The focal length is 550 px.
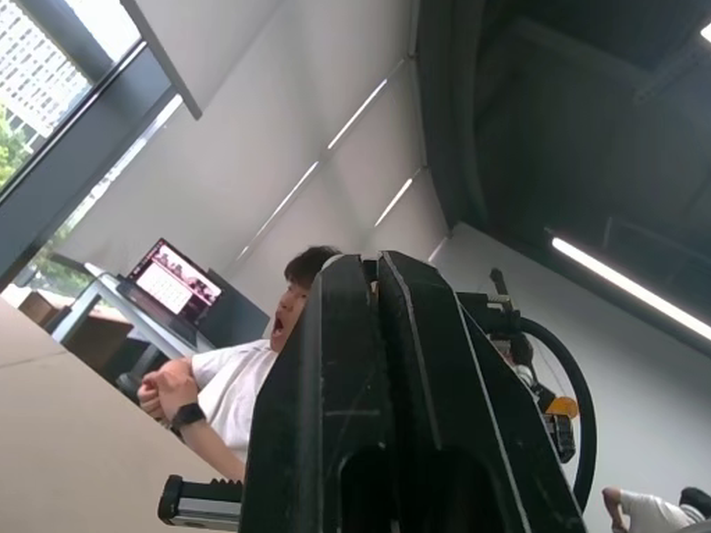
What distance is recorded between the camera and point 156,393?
978 millimetres

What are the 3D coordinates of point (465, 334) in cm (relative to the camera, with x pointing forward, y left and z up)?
(7.1, -1.4, -0.9)

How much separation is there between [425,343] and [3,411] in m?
0.500

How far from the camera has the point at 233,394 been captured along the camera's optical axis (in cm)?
104.2

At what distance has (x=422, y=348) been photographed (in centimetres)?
6.8

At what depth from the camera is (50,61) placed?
154.5 centimetres

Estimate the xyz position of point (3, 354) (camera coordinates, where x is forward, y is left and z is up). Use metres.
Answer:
(0.549, 0.366, -0.092)

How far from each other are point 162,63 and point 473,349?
144.7 centimetres

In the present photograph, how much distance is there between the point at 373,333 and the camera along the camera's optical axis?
0.071 meters

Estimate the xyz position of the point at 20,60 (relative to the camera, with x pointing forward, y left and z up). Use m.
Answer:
(1.475, 0.961, 0.591)

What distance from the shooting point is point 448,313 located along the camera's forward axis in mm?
74

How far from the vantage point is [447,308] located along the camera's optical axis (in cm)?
7.5

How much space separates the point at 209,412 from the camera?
1026 millimetres

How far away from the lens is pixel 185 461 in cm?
66.2
